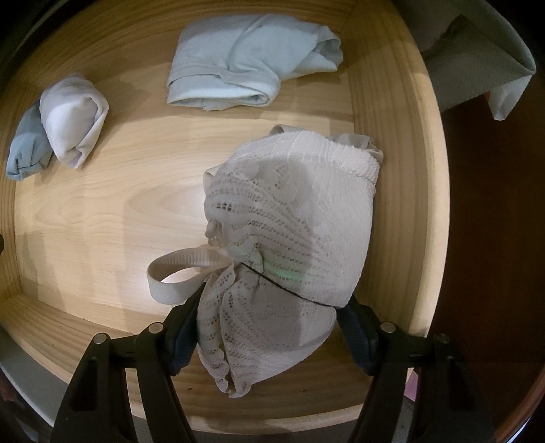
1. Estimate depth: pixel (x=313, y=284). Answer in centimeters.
8 cm
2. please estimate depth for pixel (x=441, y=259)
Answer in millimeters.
66 mm
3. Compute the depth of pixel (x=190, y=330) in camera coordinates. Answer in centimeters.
7 cm
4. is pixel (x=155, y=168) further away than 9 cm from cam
Yes
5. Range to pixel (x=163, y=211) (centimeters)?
12 cm
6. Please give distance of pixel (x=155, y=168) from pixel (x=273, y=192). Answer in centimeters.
10 cm
